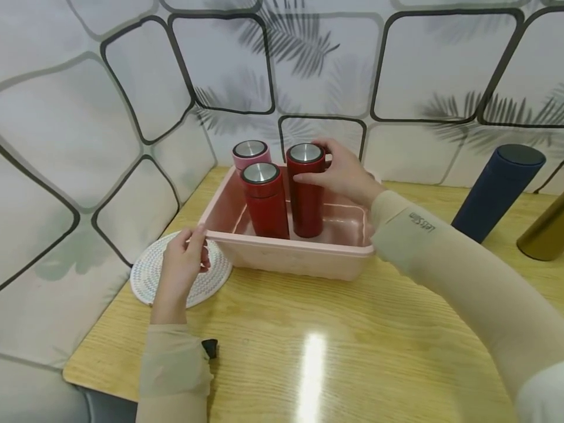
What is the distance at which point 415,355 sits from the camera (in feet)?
1.37

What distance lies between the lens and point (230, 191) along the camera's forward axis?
544 mm

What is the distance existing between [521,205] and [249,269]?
0.61 m

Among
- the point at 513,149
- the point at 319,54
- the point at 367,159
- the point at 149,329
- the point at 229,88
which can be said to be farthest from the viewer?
the point at 367,159

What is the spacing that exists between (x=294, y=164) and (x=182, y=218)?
1.114 ft

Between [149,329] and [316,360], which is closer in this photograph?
[149,329]

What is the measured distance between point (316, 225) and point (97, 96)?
1.402 feet

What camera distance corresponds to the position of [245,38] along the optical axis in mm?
502

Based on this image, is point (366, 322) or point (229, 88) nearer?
point (366, 322)

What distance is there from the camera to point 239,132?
0.67 meters

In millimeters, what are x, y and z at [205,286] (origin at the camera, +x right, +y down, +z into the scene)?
(-139, 153, 519)

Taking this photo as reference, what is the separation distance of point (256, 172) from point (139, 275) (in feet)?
1.09

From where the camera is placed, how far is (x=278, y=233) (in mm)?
519

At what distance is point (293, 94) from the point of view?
56.5cm

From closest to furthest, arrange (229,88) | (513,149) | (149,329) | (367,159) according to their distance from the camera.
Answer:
1. (149,329)
2. (513,149)
3. (229,88)
4. (367,159)

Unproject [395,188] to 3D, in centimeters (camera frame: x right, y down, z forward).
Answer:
(27.4, -6.2, 67.6)

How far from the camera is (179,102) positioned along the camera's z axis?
1.948ft

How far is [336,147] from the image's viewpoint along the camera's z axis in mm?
421

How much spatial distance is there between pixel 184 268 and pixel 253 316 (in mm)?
169

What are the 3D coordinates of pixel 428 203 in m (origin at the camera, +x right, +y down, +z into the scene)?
(0.338, -0.019, 0.642)

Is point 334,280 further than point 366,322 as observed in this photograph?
Yes

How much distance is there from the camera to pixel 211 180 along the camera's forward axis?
0.75 metres

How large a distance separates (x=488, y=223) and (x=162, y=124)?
2.118 feet
